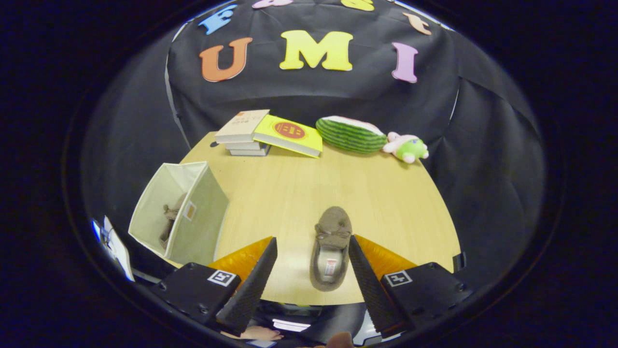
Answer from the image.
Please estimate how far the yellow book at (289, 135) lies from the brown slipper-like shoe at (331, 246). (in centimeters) 48.9 cm or so.
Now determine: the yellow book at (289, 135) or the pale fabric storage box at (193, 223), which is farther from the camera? That would be the yellow book.
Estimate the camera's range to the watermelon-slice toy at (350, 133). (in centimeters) The depth is 56.2 cm.
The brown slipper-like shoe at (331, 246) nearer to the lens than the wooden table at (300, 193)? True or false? True.
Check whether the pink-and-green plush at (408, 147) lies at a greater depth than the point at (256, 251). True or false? True.
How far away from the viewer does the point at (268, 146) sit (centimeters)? Somewhere near 65.1 cm.
